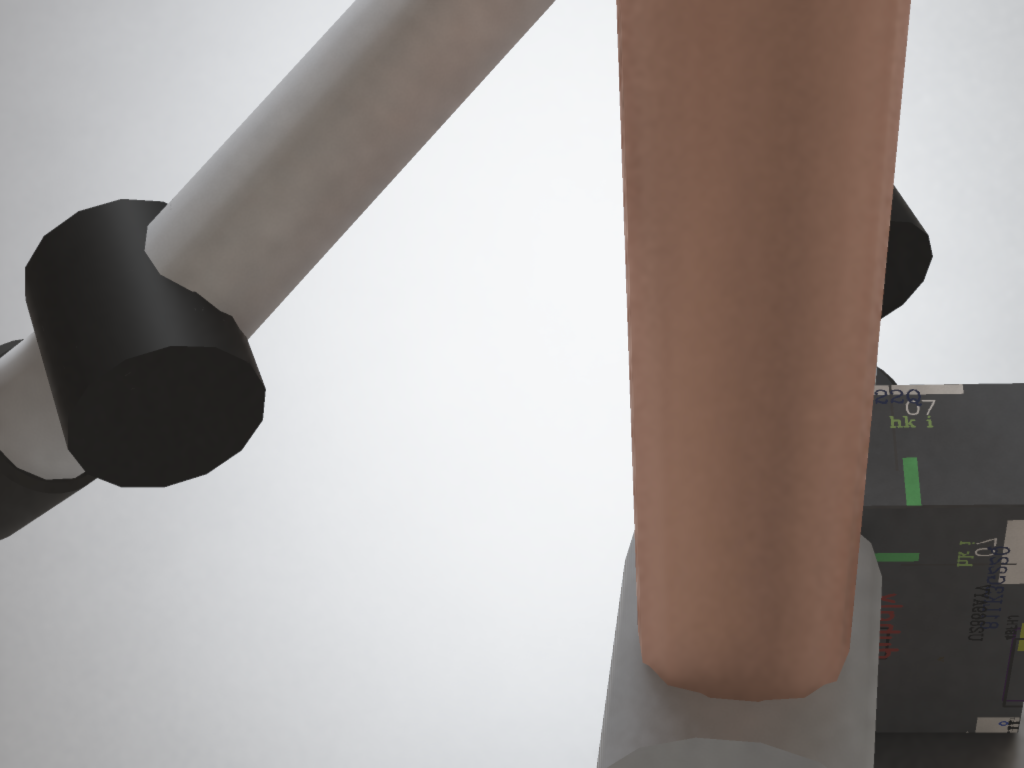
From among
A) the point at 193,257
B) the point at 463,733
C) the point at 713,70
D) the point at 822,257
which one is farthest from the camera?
the point at 463,733

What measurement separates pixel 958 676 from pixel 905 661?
0.087 ft

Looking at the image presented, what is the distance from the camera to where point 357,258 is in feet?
4.02

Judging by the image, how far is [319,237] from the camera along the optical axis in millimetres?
733

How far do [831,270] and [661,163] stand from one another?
0.06m

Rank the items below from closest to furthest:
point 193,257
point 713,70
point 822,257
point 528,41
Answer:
point 713,70, point 822,257, point 193,257, point 528,41

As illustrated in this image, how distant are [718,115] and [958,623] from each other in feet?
1.38

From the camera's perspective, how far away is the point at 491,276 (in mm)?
1209

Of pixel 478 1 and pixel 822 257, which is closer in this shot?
pixel 822 257

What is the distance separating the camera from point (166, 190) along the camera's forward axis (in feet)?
4.18

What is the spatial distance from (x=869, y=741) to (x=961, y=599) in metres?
0.12

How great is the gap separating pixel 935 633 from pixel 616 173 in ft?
1.33

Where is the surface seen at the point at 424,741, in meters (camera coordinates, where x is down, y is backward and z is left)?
(0.165, -1.019, 0.040)

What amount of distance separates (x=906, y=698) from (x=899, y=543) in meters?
0.12

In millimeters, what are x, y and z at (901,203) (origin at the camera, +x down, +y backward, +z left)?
(-78, -961, -169)

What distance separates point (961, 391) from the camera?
0.91 m

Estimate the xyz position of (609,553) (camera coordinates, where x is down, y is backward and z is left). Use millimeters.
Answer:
(83, -1081, -48)

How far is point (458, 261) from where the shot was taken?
1218mm

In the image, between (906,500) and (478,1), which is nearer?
(478,1)

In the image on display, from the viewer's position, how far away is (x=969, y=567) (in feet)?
2.97

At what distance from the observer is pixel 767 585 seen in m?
0.73

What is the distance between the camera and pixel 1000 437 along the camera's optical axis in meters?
0.90

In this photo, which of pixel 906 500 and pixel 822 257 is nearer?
pixel 822 257
